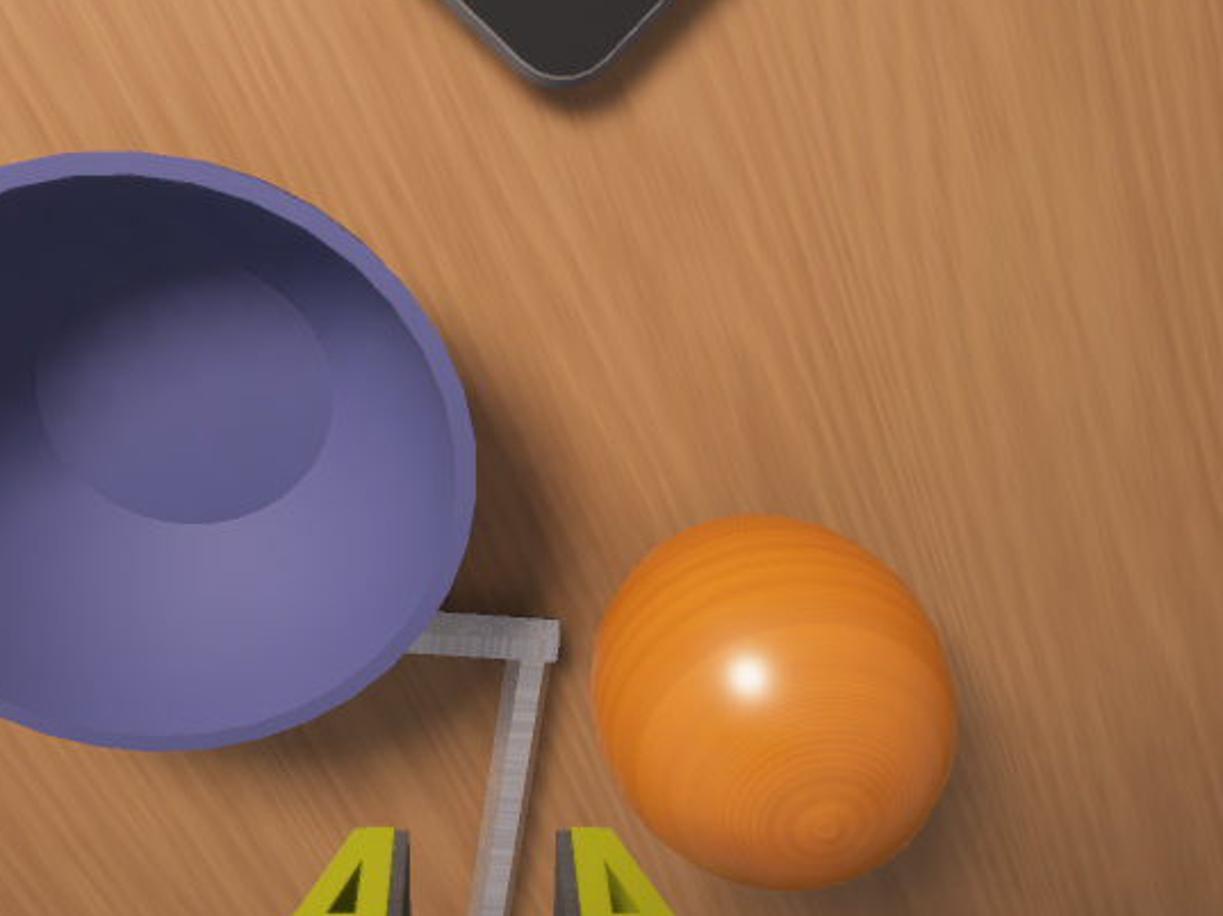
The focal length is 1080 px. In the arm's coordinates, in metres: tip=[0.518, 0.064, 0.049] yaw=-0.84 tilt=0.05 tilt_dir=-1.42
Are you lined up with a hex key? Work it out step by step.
Hex key: at (511, 739)
Spot straight below the gripper: (457, 497)
Gap right in the picture ~ 0.010 m
Gap up in the picture ~ -0.047 m
Picture right, in the arm's axes = (cos(yaw), sin(yaw)) = (cos(-0.84), sin(-0.84)) = (0.667, -0.745)
Picture up, in the arm's axes = (-sin(yaw), cos(yaw)) = (0.745, 0.667)
Move = gap right * picture right + gap up * picture up = 0.010 * (0.667, -0.745) + (-0.047) * (0.745, 0.667) = (-0.028, -0.039) m
New position = tip + move = (0.518, 0.064) + (-0.028, -0.039) = (0.490, 0.025) m
Length of the move = sqrt((-0.028)**2 + (-0.039)**2) = 0.048 m
Lined up (within 0.02 m)? 0.048 >= 0.02, so no
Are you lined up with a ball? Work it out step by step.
Ball: at (773, 702)
Spot straight below the gripper: (457, 497)
Gap right in the picture ~ 0.042 m
Gap up in the picture ~ -0.004 m
Picture right, in the arm's axes = (cos(yaw), sin(yaw)) = (cos(-0.84), sin(-0.84)) = (0.667, -0.745)
Picture up, in the arm's axes = (-sin(yaw), cos(yaw)) = (0.745, 0.667)
Move = gap right * picture right + gap up * picture up = 0.042 * (0.667, -0.745) + (-0.004) * (0.745, 0.667) = (0.025, -0.034) m
New position = tip + move = (0.518, 0.064) + (0.025, -0.034) = (0.543, 0.030) m
Length of the move = sqrt(0.025**2 + (-0.034)**2) = 0.042 m
Lined up (within 0.02 m)? 0.042 >= 0.02, so no
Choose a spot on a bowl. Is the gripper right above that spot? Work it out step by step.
Bowl: at (135, 450)
Spot straight below the gripper: (457, 497)
Gap right in the picture ~ -0.055 m
Gap up in the picture ~ 0.013 m
Picture right, in the arm's axes = (cos(yaw), sin(yaw)) = (cos(-0.84), sin(-0.84)) = (0.667, -0.745)
Picture up, in the arm's axes = (-sin(yaw), cos(yaw)) = (0.745, 0.667)
Move = gap right * picture right + gap up * picture up = -0.055 * (0.667, -0.745) + 0.013 * (0.745, 0.667) = (-0.027, 0.050) m
New position = tip + move = (0.518, 0.064) + (-0.027, 0.050) = (0.491, 0.114) m
Length of the move = sqrt((-0.027)**2 + 0.050**2) = 0.057 m
Lined up (within 0.02 m)? 0.057 >= 0.02, so no
